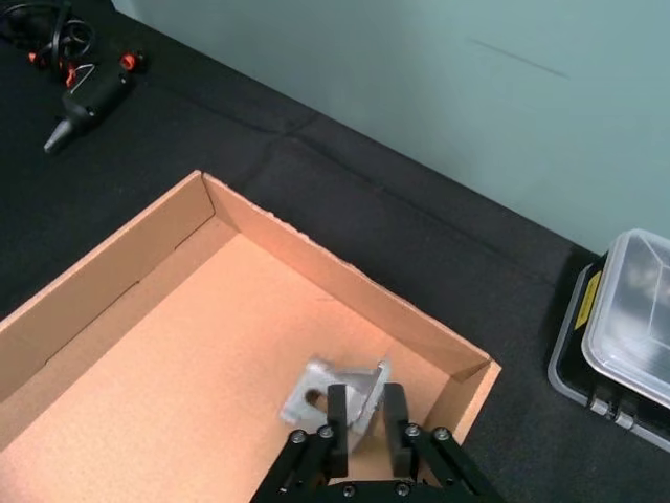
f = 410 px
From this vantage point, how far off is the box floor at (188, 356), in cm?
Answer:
Depth: 22.7 cm.
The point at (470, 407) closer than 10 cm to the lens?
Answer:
no
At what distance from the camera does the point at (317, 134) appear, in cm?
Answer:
Looks like 32.2 cm.
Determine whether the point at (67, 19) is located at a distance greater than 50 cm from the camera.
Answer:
no
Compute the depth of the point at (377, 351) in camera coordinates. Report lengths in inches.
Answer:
Roughly 9.2 in from the viewpoint.
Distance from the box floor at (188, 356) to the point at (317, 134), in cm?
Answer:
Best guess: 19.0 cm.
